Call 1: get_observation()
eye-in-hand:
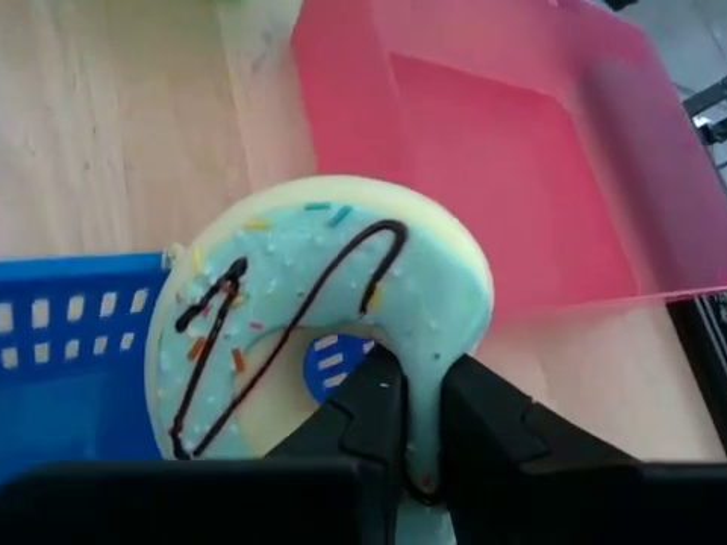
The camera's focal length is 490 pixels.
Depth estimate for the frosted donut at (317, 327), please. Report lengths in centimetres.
9.9 cm
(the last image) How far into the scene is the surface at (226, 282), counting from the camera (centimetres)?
9.6 cm
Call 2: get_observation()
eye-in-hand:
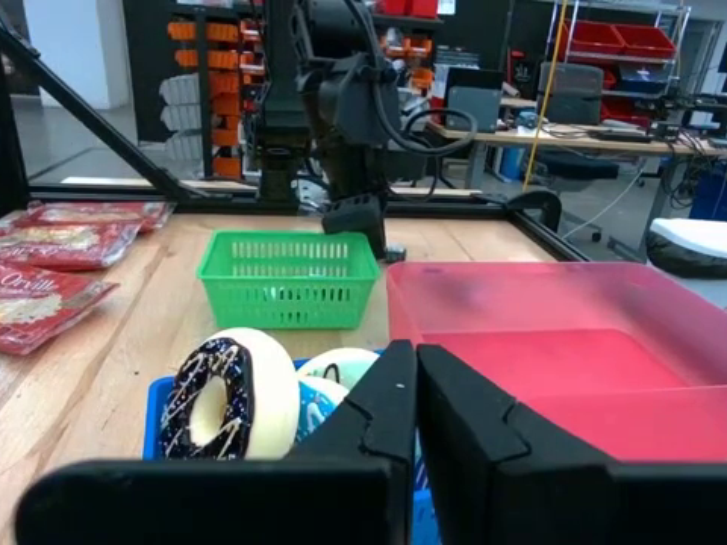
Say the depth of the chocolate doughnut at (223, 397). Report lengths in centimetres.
22.8 cm
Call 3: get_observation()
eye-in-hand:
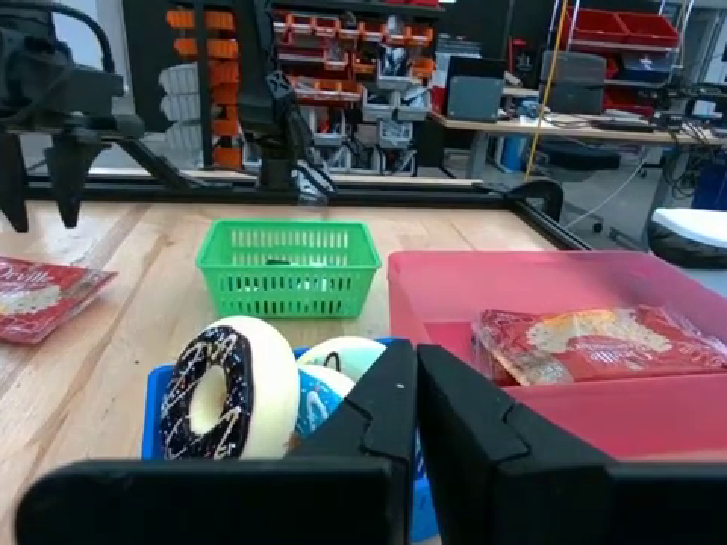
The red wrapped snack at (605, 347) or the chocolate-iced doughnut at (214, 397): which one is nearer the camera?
The chocolate-iced doughnut
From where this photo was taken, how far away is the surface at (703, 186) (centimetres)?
301.0 cm
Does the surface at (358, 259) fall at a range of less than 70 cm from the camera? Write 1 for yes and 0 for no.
1
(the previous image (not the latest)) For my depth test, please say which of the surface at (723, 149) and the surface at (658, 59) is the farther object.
The surface at (658, 59)
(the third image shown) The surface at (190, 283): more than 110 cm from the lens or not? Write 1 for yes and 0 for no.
0
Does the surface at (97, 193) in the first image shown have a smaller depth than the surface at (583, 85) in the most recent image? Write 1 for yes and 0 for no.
1
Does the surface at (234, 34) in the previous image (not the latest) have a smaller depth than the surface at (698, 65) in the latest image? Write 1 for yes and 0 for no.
1
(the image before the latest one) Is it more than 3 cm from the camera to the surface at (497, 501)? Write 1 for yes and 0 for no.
1
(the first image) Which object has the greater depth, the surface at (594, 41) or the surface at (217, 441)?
The surface at (594, 41)
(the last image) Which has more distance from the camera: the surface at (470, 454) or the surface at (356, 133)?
The surface at (356, 133)
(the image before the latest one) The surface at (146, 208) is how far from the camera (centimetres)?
67.3 cm
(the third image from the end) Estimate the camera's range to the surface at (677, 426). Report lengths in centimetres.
30.6 cm
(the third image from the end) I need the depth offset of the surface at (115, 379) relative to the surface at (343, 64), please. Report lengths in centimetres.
-6.1 cm
